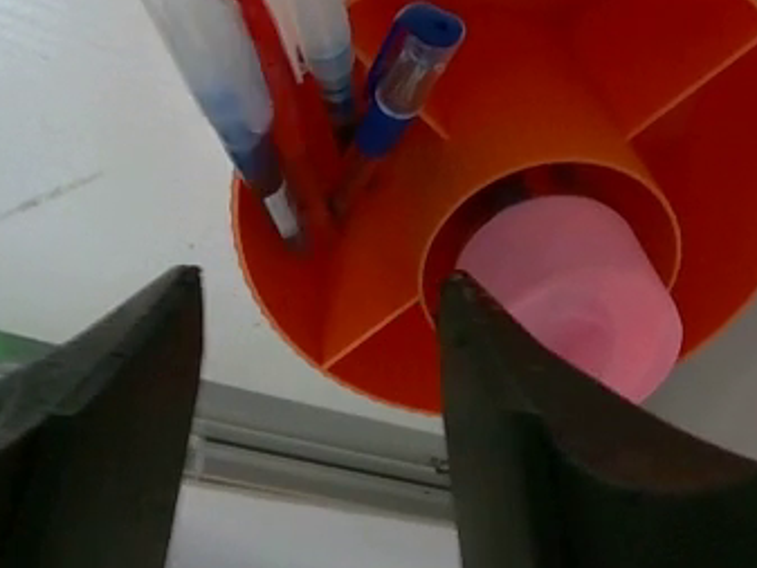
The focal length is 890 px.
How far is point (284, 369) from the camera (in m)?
0.377
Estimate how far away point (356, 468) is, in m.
0.422
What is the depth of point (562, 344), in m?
0.168
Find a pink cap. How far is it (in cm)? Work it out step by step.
Pixel: (560, 259)
Endpoints: (503, 209), (672, 364)
Size in the image = sqrt((672 - 503)^2 + (364 - 209)^2) = 229 px
Actual size: about 4.6 cm
Distance from the camera = focal length * actual size / size in the image = 890 * 4.6 / 229 = 17.9 cm
